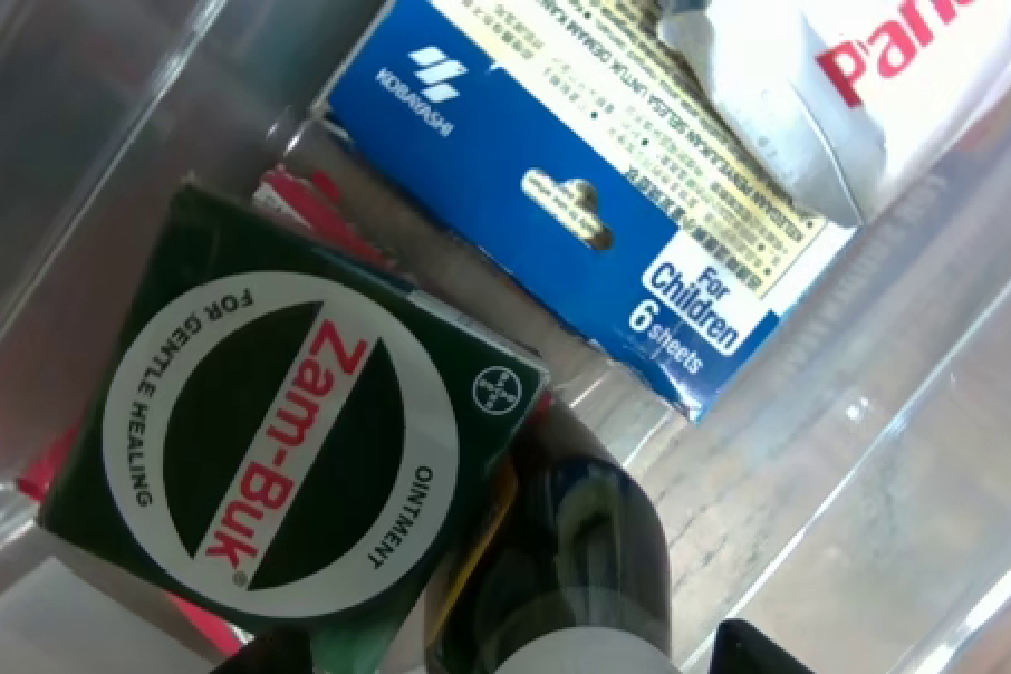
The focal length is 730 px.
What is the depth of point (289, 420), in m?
0.111
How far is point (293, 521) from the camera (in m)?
0.114
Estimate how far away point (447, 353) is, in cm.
11.0
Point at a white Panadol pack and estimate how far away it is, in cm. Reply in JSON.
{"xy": [844, 92], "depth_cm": 12.5}
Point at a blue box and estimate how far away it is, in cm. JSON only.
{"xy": [554, 188], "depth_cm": 14.0}
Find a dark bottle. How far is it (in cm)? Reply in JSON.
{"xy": [588, 536], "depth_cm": 10.2}
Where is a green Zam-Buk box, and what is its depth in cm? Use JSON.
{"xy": [289, 449], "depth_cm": 11.2}
